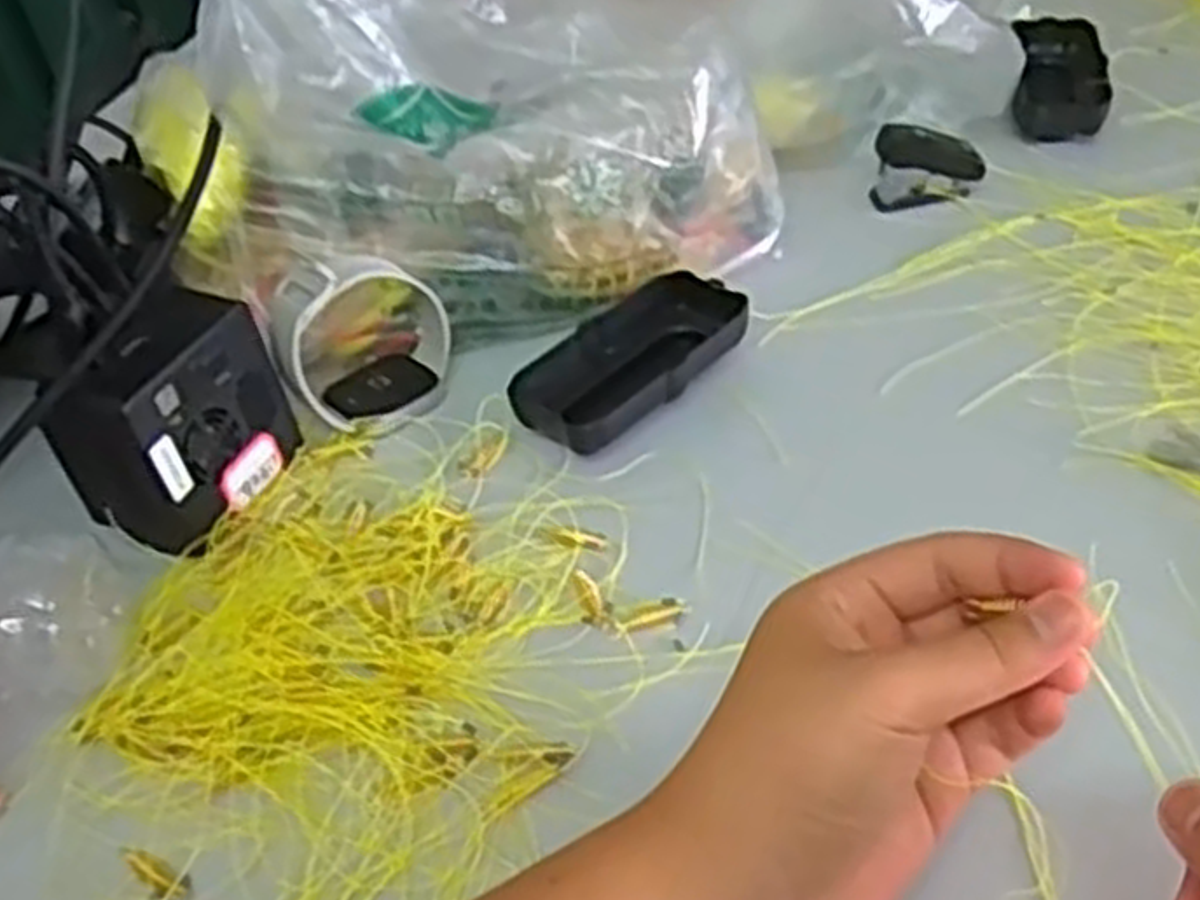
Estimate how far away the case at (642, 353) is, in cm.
54.8
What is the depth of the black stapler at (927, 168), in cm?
64.3
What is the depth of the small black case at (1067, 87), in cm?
70.7
